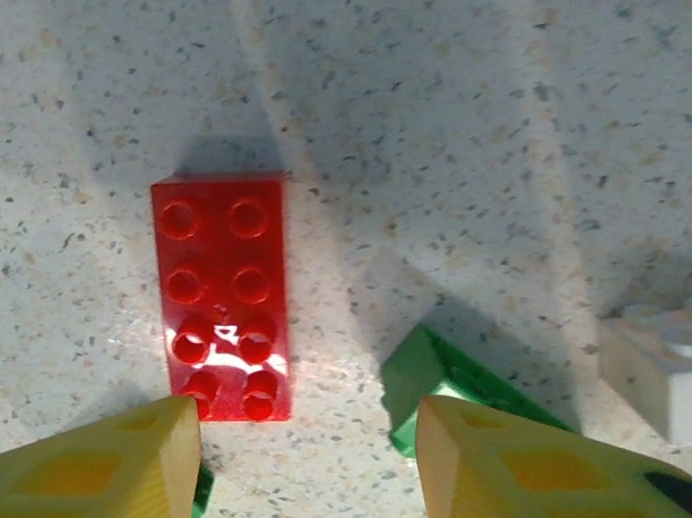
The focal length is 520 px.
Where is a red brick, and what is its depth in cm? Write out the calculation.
Location: (222, 300)
Edges: (161, 300), (287, 295)
Apparent size = √((287 − 161)² + (300 − 295)²) = 126 px
True size ≈ 3.1 cm
Depth = focal length × true size ÷ apparent size = 520 × 3.1 ÷ 126 = 12.8 cm
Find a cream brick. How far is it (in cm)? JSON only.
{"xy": [667, 371], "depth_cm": 11.7}
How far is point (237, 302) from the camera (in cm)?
12.7
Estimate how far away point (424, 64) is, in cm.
13.2
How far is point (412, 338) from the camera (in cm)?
14.4
